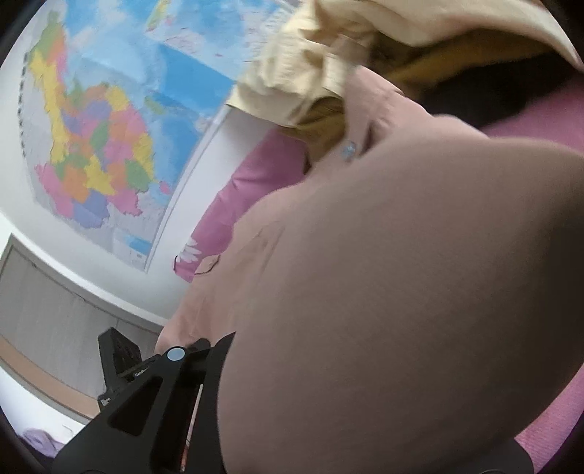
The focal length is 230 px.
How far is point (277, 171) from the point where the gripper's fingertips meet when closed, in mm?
250

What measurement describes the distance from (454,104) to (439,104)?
0.013 m

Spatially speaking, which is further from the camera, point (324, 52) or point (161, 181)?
point (161, 181)

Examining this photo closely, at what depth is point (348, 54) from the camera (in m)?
0.130

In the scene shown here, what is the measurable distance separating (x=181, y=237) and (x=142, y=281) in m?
0.479

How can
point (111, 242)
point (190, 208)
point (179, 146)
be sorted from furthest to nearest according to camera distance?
point (111, 242) → point (190, 208) → point (179, 146)

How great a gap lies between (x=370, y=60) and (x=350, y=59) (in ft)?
0.054

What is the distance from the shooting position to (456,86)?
3.96 inches

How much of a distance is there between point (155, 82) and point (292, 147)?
24.6 centimetres

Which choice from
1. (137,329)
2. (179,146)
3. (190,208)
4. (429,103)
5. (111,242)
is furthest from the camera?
(137,329)

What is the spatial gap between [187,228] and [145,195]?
13.4cm

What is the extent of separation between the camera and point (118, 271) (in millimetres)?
747

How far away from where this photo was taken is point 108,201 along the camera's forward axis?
434 millimetres

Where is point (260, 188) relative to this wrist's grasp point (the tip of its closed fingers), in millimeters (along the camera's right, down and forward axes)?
(-58, -115, 238)

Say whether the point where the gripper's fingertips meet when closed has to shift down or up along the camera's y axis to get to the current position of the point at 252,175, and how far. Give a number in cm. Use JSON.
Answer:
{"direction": "up", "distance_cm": 13.4}

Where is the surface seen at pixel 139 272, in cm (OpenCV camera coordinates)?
(-61.3, 14.6, 72.7)

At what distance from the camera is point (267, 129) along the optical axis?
0.309 metres

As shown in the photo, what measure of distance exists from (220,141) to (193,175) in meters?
0.098

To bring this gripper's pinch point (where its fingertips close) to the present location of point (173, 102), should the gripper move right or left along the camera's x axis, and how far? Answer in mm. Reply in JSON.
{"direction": "left", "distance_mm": 188}

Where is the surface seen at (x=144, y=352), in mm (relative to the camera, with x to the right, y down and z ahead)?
(-927, 728, 1014)

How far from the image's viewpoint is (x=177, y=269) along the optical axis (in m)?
0.631

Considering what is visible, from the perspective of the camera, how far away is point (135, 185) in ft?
1.299

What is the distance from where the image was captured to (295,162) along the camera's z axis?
31.6cm

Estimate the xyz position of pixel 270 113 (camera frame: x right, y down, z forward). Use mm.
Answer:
(-25, -132, 217)

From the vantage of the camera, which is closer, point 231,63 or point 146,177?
point 231,63

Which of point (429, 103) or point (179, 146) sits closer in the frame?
point (429, 103)

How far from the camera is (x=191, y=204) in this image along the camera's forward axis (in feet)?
1.468
